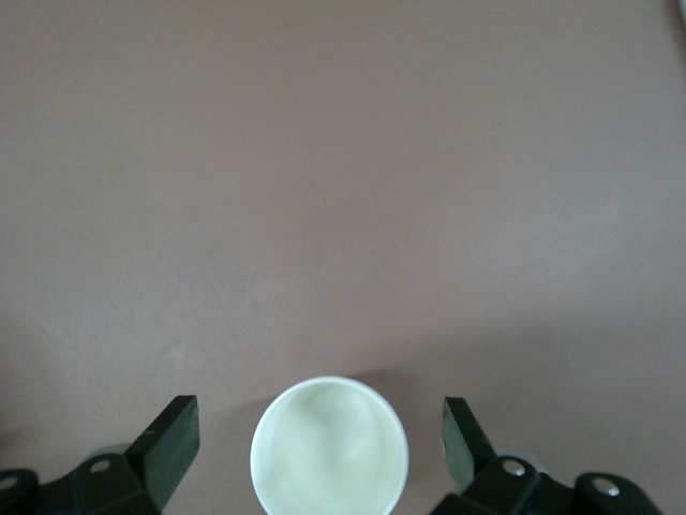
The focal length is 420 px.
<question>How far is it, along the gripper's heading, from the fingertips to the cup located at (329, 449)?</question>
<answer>10.9 cm</answer>
